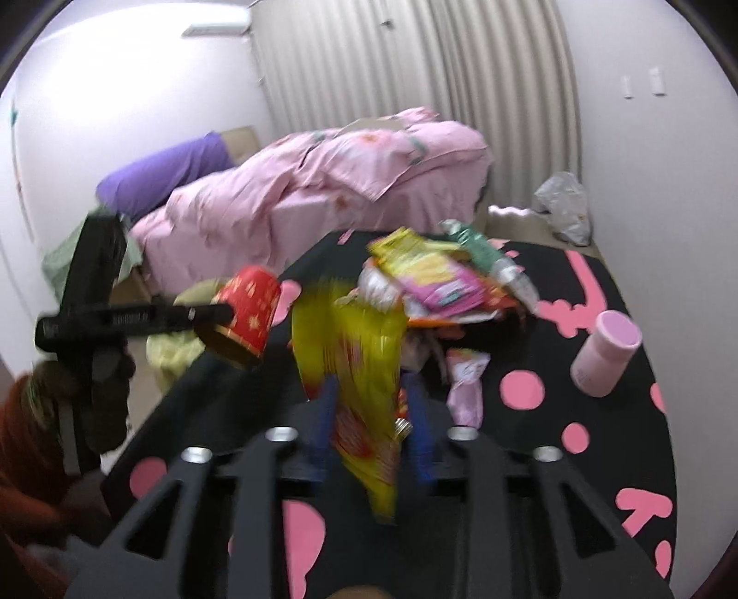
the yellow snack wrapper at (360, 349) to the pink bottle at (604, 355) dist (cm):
21.2
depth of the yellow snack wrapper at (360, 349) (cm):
11.9
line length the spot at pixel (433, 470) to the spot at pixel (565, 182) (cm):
194.8
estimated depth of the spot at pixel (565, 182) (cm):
134.1
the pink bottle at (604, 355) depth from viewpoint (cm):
17.8
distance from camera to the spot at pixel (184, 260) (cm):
107.0
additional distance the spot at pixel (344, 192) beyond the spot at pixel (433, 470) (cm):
50.1
